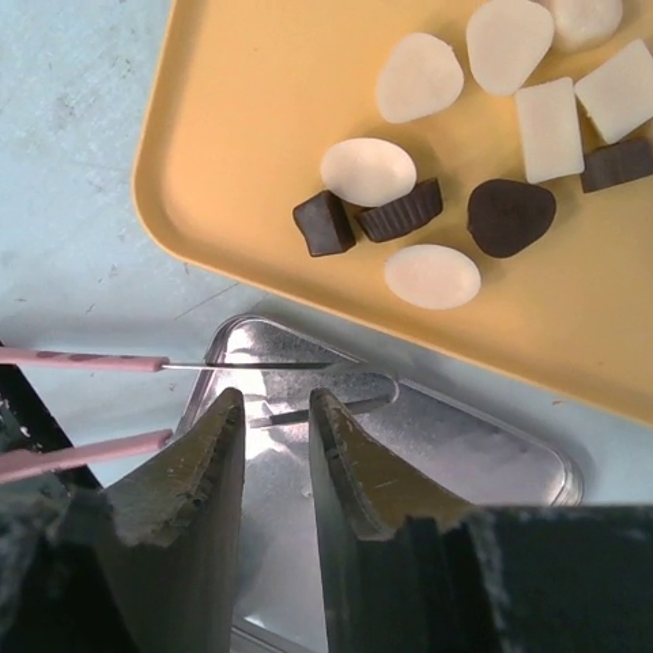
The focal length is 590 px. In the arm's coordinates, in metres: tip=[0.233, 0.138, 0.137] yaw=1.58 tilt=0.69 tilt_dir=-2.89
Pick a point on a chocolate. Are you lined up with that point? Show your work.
Chocolate: pixel (512, 218)
Spot straight below the gripper: (330, 309)
Error right in the image ≈ 0.073 m
Error up in the image ≈ 0.040 m
Image right, in the arm's axes = (cos(yaw), sin(yaw)) = (cos(1.58), sin(1.58)) = (-0.009, 1.000)
Image up, in the arm's axes = (-sin(yaw), cos(yaw)) = (-1.000, -0.009)
Move = error right × image right + error up × image up = 0.073 × (-0.009, 1.000) + 0.040 × (-1.000, -0.009) = (-0.041, 0.073) m
New position = tip + move = (0.233, 0.138) + (-0.041, 0.073) = (0.192, 0.211) m
Length of the move = √((-0.041)² + 0.073²) = 0.084 m
Lined up (within 0.02 m)? 0.084 ≥ 0.02, so no
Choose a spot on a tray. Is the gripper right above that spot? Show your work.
Tray: pixel (539, 367)
Spot straight below the gripper: (330, 309)
Error right in the image ≈ 0.093 m
Error up in the image ≈ -0.027 m
Image right, in the arm's axes = (cos(yaw), sin(yaw)) = (cos(1.58), sin(1.58)) = (-0.009, 1.000)
Image up, in the arm's axes = (-sin(yaw), cos(yaw)) = (-1.000, -0.009)
Move = error right × image right + error up × image up = 0.093 × (-0.009, 1.000) + (-0.027) × (-1.000, -0.009) = (0.026, 0.093) m
New position = tip + move = (0.233, 0.138) + (0.026, 0.093) = (0.259, 0.231) m
Length of the move = √(0.026² + 0.093²) = 0.097 m
Lined up (within 0.02 m)? 0.097 ≥ 0.02, so no
